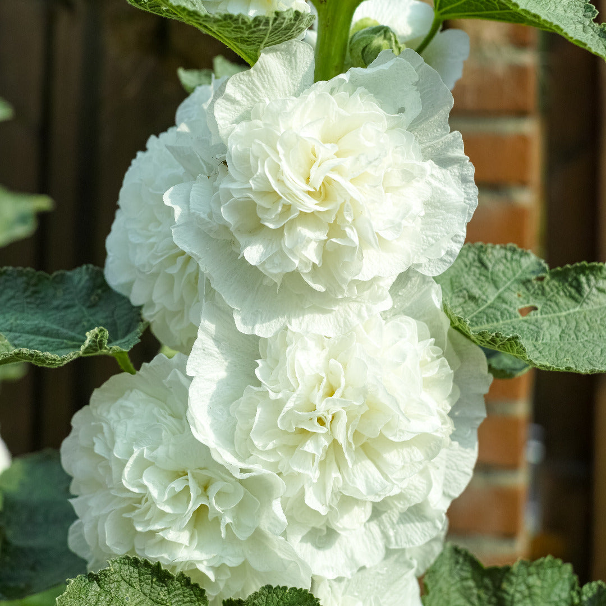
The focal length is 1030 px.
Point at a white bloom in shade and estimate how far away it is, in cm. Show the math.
Position in the image: (325, 191)
Edges: (213, 285), (446, 89)
Span in the image = sqrt((446 - 213)**2 + (285 - 89)**2) = 304 px
Real span ~ 10.0 cm
Depth = focal length * real span / span in the image = 1030 * 10.0 / 304 = 33.9 cm
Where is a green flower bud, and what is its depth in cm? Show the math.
Position in the image: (372, 44)
Edges: (349, 53), (396, 36)
Span in the image = sqrt((396 - 349)**2 + (53 - 36)**2) = 50 px
Real span ~ 1.8 cm
Depth = focal length * real span / span in the image = 1030 * 1.8 / 50 = 37.1 cm
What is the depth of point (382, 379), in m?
0.347
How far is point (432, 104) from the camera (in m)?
0.346
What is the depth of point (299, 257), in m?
0.329
